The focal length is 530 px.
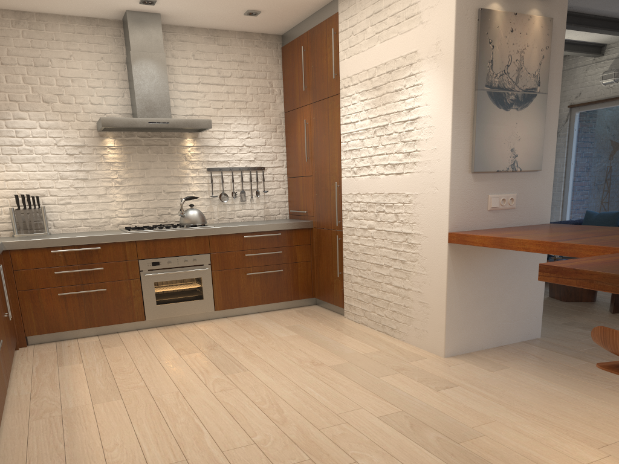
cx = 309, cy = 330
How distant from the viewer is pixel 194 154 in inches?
214

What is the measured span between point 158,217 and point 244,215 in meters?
0.93

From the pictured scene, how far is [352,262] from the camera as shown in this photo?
4892 millimetres

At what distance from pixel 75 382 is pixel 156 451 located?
4.44 ft

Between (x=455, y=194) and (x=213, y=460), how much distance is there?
2.39m

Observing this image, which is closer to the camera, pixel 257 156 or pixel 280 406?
pixel 280 406

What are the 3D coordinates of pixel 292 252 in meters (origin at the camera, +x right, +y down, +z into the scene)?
(-0.18, -0.81, 5.50)

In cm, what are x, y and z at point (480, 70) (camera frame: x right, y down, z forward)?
(112, -170, 345)

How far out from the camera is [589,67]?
767cm

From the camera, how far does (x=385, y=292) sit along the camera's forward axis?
4.46m

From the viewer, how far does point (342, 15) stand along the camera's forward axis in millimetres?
4443

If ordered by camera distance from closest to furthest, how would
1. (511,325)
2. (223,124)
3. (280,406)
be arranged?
(280,406) → (511,325) → (223,124)

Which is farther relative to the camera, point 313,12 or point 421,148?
point 313,12

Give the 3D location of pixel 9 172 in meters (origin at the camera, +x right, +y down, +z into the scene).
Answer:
(-2.70, -1.42, 4.76)

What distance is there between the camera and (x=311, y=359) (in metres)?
3.97

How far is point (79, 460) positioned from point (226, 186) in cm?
376

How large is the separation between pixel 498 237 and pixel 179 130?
135 inches

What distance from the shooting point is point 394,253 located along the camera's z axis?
427cm

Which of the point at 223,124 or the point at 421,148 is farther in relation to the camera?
the point at 223,124

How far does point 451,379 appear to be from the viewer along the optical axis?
3476 millimetres

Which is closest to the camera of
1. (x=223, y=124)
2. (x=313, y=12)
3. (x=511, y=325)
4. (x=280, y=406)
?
(x=280, y=406)

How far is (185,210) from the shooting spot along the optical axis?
5.11 meters

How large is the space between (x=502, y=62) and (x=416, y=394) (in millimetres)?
2285
